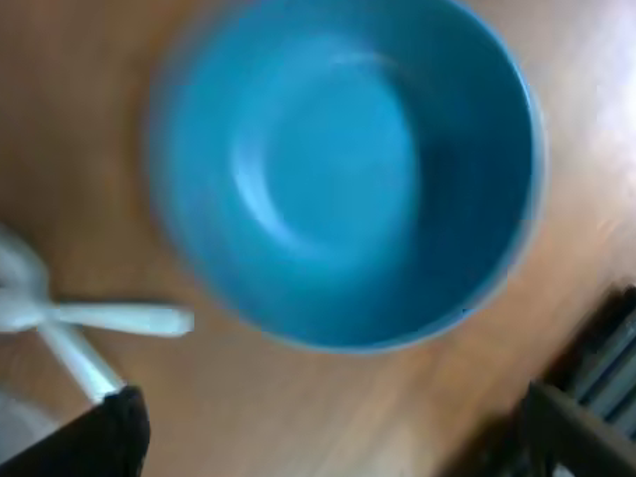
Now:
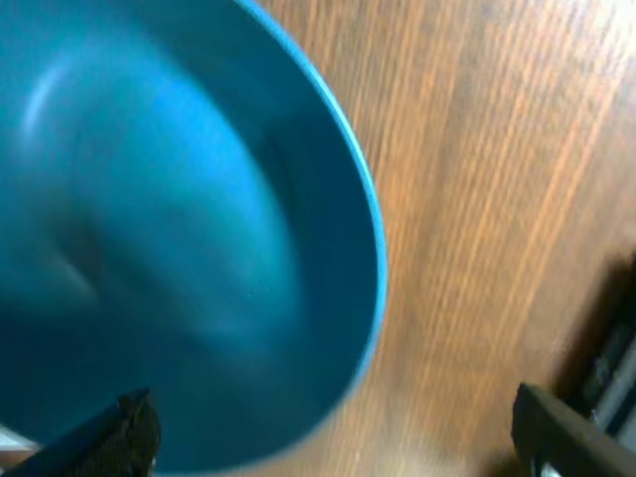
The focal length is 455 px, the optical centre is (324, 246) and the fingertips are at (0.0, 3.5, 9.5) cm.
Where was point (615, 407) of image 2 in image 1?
[592, 382]
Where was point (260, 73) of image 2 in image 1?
[458, 106]
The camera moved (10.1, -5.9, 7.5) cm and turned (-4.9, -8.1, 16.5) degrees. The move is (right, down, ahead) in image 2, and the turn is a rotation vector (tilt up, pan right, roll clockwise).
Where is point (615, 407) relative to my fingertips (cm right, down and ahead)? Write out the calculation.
Match in image 1: (592, 382)
Lens distortion: small
With the camera's turn undone = (592, 382) rotated by (4.9, 8.1, -16.5) degrees = (707, 255)
Shift in y = 255 − 407 = -152 px
Pixels from centre = 255 − 246 = 9 px
Depth = (focal length × move down − pixels from centre × move ahead) / shift = (455 × (-5.9) − 9 × 7.5) / (-152) = (-2684.5 − 67.5) / (-152) = -2752 / (-152) = 18.1 cm
Right of the camera ≈ 11.7 cm
Down from the camera ≈ 6.5 cm
From the fingertips = (right, down, depth) − fingertips = (11.7, 6.5, 18.1) − (0.0, 3.5, 9.5) = (11.7, 3.0, 8.6) cm
Between the fingers? no
